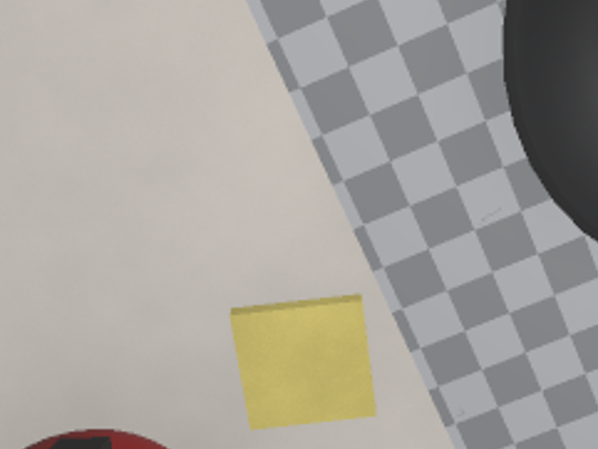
Can you tell how far the tile at pixel column 303, row 360 is from the camera?
=> 34.6 cm
I'd like the distance from the camera to the surface at column 246, row 321.
=> 34.2 cm
I'm wondering how far the tile at pixel column 303, row 360 is from the surface at column 246, row 321.
=> 2.5 cm
Distance from camera: which is greater, the surface at column 405, row 60 or the surface at column 13, row 442?
=> the surface at column 13, row 442
What's the camera's distance to the surface at column 251, row 224?
=> 33.7 cm
In terms of distance from the camera, does the surface at column 375, row 160 exceed the surface at column 524, row 132? Reply YES or NO.
=> YES
Estimate the camera's range to the surface at column 289, row 174.
=> 33.1 cm
Say how far the surface at column 251, row 224 is from the surface at column 405, row 60.
=> 7.6 cm
